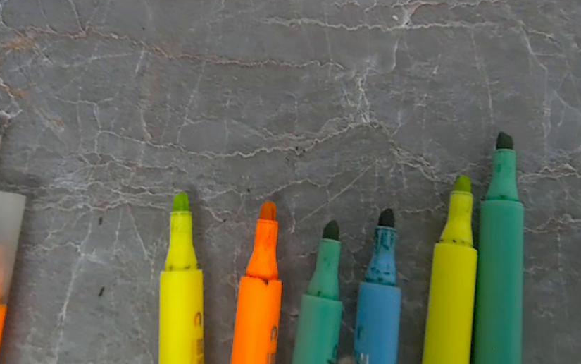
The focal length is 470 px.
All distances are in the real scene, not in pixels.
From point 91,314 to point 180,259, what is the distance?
1.53 inches

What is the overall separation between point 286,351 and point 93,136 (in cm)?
10.4

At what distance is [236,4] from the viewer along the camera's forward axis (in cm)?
19.5

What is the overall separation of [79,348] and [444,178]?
0.149 metres

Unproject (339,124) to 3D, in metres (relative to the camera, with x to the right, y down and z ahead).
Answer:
(0.019, -0.022, 0.193)

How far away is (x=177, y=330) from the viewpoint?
0.161m

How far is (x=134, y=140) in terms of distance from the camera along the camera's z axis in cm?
18.1

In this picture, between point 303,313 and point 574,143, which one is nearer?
point 303,313

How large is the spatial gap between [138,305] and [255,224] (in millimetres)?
51

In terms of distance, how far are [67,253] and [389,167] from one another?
0.126m

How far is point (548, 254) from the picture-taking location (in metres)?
0.197

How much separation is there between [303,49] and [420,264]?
0.300 feet

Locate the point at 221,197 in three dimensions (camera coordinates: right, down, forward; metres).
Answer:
(-0.027, 0.005, 0.182)

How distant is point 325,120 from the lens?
0.193m

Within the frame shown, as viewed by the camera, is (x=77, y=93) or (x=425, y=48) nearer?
(x=77, y=93)

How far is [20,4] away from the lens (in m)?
0.182

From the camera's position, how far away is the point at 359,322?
17.3 cm

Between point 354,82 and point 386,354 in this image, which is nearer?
point 386,354

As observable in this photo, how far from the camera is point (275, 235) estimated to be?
175 millimetres

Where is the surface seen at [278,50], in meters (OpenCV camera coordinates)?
(-0.005, -0.051, 0.195)

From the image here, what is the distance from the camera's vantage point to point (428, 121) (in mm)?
199
